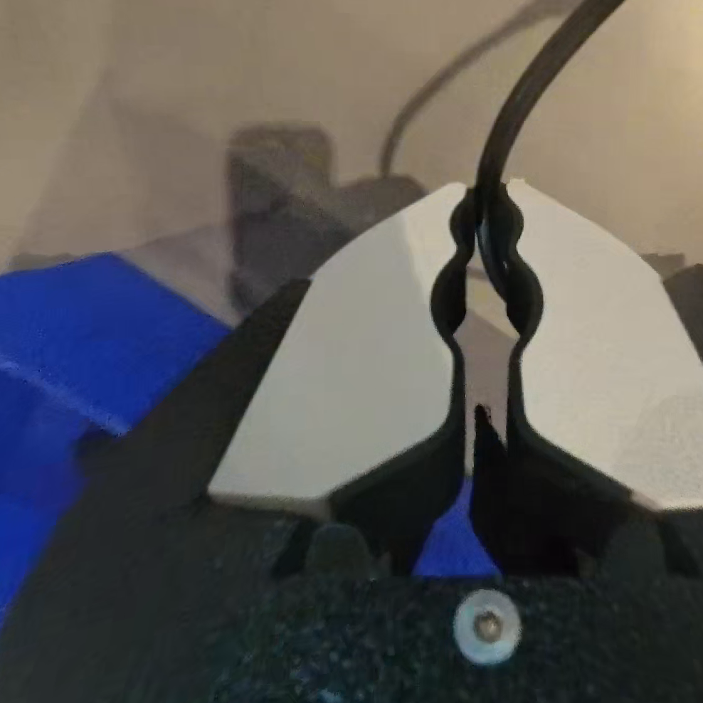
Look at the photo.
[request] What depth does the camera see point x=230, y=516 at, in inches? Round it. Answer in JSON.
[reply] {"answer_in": 3}
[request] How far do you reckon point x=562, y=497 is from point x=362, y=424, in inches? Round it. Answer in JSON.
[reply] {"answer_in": 1}
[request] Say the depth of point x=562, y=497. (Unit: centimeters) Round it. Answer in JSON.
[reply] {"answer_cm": 7}
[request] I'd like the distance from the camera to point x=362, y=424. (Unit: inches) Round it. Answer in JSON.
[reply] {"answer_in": 3}
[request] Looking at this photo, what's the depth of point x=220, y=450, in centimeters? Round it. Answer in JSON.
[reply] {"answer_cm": 8}
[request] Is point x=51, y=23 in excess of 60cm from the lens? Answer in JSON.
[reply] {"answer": false}
